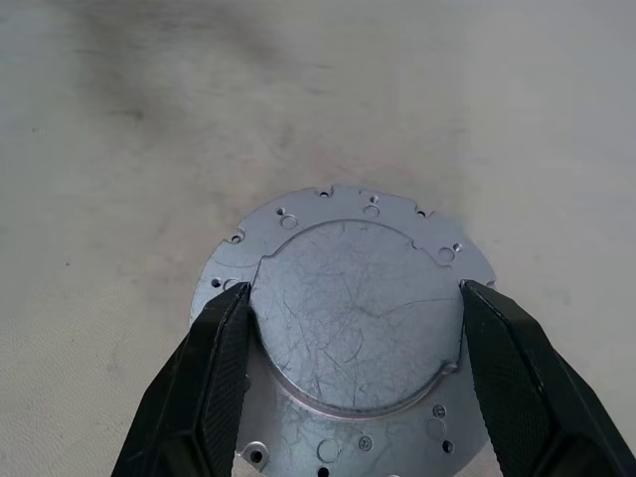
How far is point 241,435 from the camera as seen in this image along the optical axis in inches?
3.55

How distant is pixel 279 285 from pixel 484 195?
0.402 ft

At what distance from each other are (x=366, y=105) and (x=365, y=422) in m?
0.167

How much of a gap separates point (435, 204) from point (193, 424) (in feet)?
0.477

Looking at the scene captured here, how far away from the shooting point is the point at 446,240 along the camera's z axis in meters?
0.116

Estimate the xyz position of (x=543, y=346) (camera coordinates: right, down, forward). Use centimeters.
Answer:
(4.4, 2.1, 7.4)

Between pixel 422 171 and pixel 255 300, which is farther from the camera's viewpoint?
pixel 422 171

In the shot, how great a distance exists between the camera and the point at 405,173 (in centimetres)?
18.7

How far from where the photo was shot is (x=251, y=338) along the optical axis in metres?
0.101

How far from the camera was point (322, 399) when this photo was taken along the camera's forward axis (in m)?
0.090

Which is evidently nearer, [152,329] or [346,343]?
[346,343]

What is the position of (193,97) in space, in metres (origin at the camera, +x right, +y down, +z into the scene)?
(-0.063, -0.074, 0.208)

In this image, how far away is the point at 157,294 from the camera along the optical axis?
15.2 centimetres

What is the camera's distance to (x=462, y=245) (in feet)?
0.379

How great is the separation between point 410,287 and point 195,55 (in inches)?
7.66

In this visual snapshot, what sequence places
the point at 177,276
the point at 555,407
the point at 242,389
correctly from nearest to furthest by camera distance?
the point at 555,407 → the point at 242,389 → the point at 177,276

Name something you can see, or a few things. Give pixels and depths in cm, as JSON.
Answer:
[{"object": "lid", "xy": [353, 318], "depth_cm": 10.0}]

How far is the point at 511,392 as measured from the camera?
0.075m
